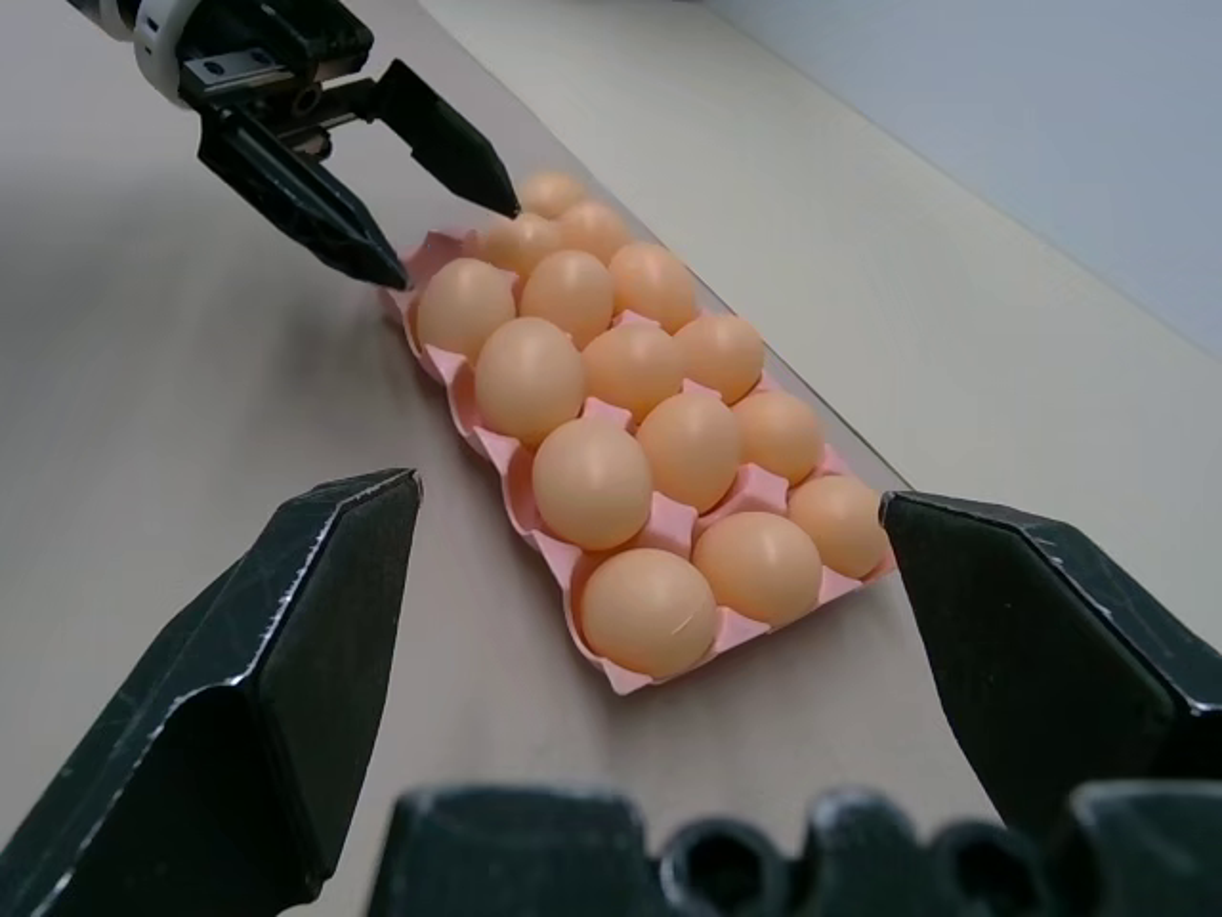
**Question:** How wide is the close-up smooth tan-orange oval egg @ (527,367), for grasping purposes? Reply in plain English.
**Answer:** roughly 3.8 centimetres

